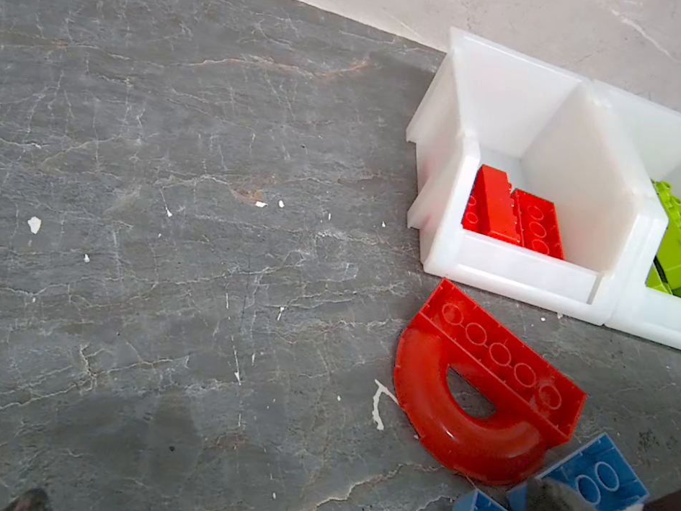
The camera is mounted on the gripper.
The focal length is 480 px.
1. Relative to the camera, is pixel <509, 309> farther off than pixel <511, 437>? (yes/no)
Yes.
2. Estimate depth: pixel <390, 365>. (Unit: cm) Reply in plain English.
Pixel <390, 365> has a depth from the camera of 27.7 cm.
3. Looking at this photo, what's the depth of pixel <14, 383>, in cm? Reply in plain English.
The depth of pixel <14, 383> is 20.3 cm.
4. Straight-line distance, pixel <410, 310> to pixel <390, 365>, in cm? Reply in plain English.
distance from pixel <410, 310> to pixel <390, 365> is roughly 4.0 cm
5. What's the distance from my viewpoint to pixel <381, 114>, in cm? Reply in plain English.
From where the picture was taken, pixel <381, 114> is about 41.6 cm away.
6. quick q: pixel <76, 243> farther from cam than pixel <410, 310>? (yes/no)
No.
